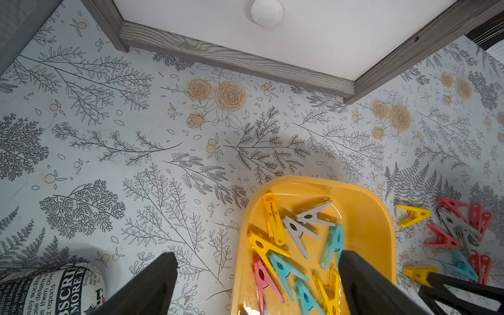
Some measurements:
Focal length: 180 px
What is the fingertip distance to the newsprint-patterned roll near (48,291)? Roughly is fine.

0.19 m.

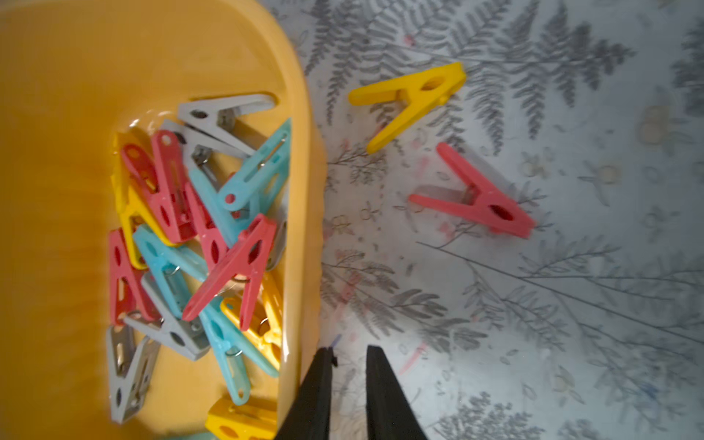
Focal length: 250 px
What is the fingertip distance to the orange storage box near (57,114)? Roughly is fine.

0.18 m.

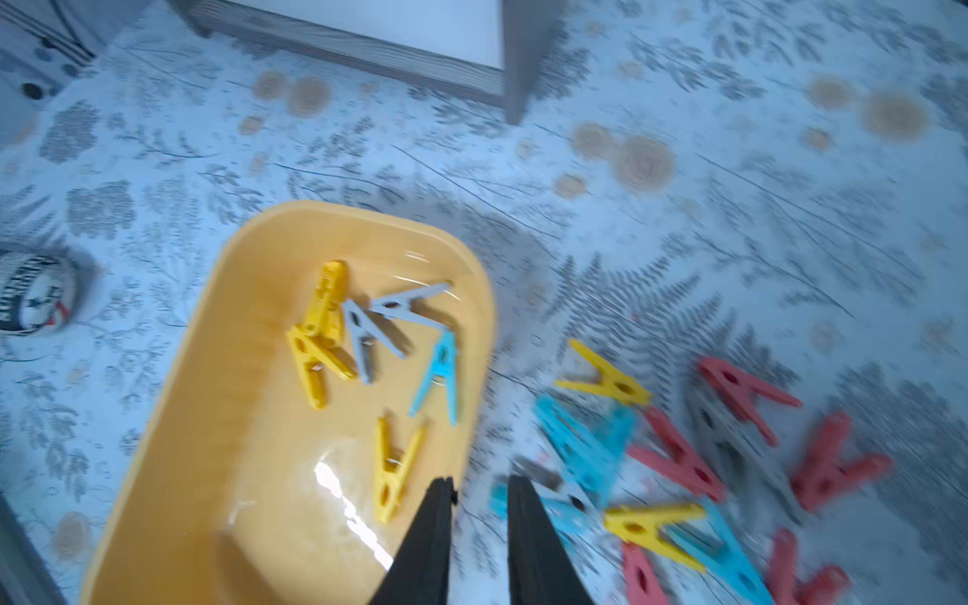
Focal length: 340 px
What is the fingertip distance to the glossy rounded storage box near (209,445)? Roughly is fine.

0.20 m.

